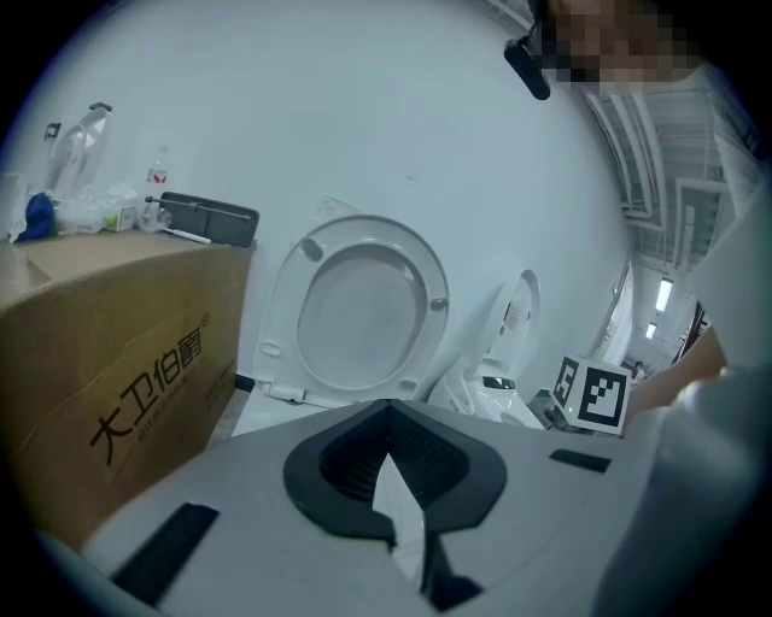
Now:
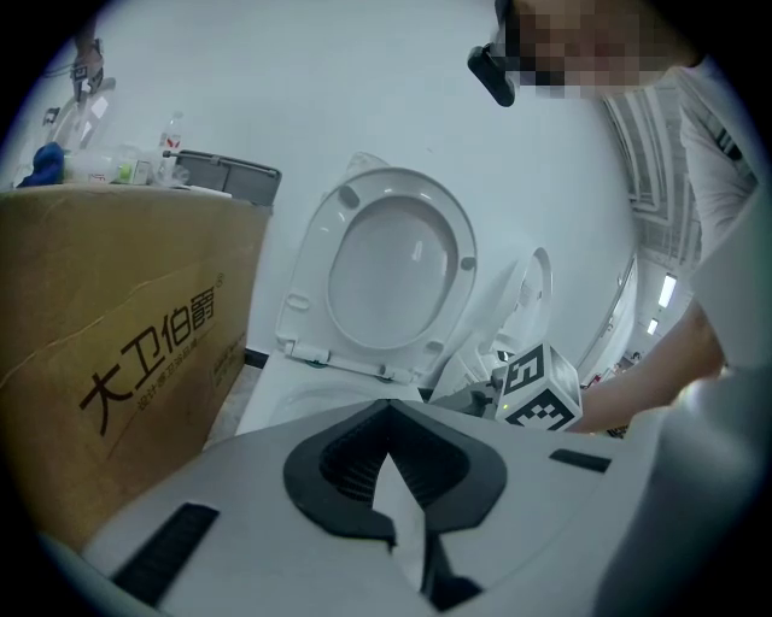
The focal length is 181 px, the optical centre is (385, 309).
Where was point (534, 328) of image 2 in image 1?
[524, 348]
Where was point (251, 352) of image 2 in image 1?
[241, 377]
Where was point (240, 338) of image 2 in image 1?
[230, 365]
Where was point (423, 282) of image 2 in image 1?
[393, 325]
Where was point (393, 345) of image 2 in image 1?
[365, 385]
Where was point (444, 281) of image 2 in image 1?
[414, 323]
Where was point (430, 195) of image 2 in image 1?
[395, 241]
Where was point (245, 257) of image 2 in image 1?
[230, 293]
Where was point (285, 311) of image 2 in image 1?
[260, 357]
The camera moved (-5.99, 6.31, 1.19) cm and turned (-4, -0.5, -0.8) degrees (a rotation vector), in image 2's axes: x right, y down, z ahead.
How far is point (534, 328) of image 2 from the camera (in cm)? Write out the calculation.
In image 1: (524, 348)
Lens distortion: too large to triangulate
Depth ≈ 80.7 cm
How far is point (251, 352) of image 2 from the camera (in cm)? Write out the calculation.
In image 1: (241, 377)
Lens distortion: too large to triangulate
Depth ≈ 65.5 cm
